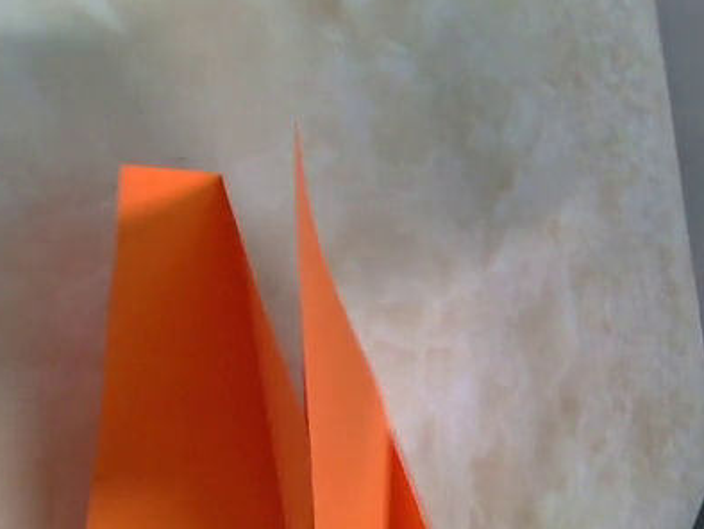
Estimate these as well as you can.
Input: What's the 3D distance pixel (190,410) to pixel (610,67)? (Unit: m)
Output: Estimated: 0.361 meters.
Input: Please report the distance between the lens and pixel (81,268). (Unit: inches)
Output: I'd estimate 5.5 inches.
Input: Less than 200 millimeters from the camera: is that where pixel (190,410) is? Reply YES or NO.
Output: YES
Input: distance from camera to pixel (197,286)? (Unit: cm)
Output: It's 15.8 centimeters away.
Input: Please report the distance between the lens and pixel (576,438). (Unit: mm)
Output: It's roughly 339 millimeters from the lens.
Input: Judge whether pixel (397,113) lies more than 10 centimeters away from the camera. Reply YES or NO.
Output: YES
